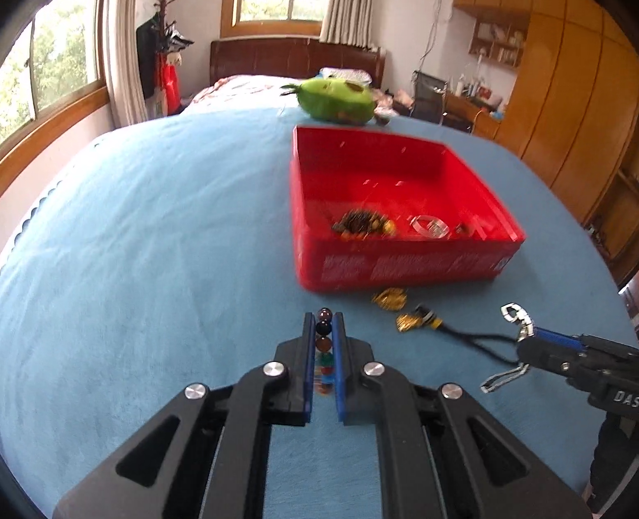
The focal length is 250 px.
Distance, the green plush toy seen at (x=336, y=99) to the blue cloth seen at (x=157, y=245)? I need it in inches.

About 17.8 in.

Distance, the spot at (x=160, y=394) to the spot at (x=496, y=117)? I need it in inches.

About 101.8 in.

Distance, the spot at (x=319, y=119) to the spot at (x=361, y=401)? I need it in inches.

About 22.8 in.

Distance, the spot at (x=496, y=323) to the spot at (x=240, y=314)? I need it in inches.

About 10.1 in.

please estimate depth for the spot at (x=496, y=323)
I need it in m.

About 0.217 m.

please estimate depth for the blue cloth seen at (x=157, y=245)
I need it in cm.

About 23.8 cm.

